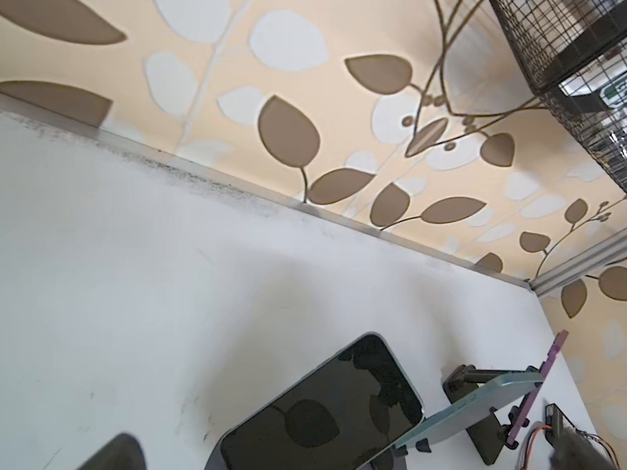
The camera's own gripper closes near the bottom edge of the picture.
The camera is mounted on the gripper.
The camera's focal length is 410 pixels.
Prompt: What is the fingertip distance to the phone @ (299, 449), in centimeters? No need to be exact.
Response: 23 cm

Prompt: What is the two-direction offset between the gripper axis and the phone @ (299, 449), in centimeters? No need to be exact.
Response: left: 3 cm / down: 19 cm

